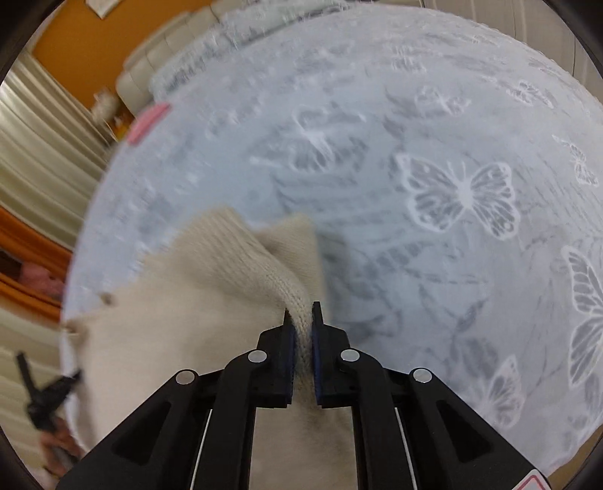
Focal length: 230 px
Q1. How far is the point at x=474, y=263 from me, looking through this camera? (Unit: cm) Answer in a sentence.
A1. The depth of the point at x=474, y=263 is 13.2 centimetres.

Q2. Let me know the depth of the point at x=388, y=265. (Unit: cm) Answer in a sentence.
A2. From where the picture was taken, the point at x=388, y=265 is about 15.8 centimetres away.

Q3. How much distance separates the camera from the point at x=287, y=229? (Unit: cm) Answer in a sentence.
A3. In this image, the depth of the point at x=287, y=229 is roughly 17.8 centimetres.

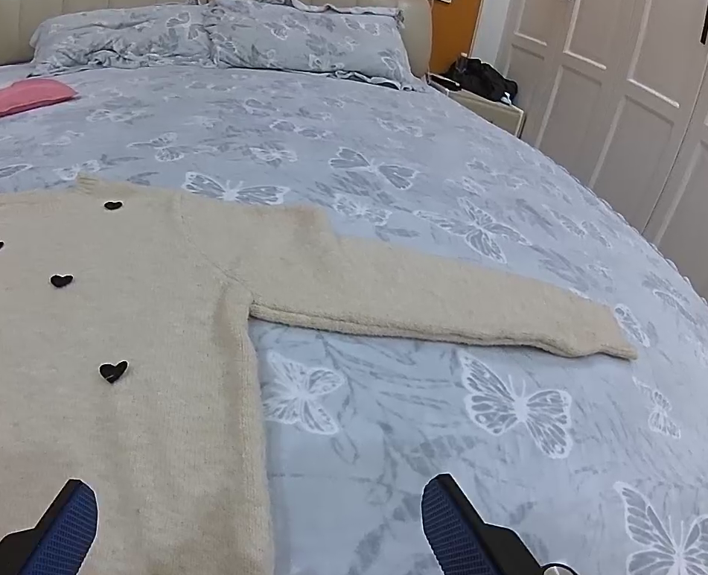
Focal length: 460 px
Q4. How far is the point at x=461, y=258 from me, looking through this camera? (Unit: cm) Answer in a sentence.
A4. The depth of the point at x=461, y=258 is 53.4 centimetres.

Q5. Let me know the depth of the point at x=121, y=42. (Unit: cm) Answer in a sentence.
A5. From where the picture was taken, the point at x=121, y=42 is about 118.7 centimetres away.

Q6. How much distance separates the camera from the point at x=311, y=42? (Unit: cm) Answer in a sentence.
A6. In this image, the depth of the point at x=311, y=42 is roughly 136.2 centimetres.

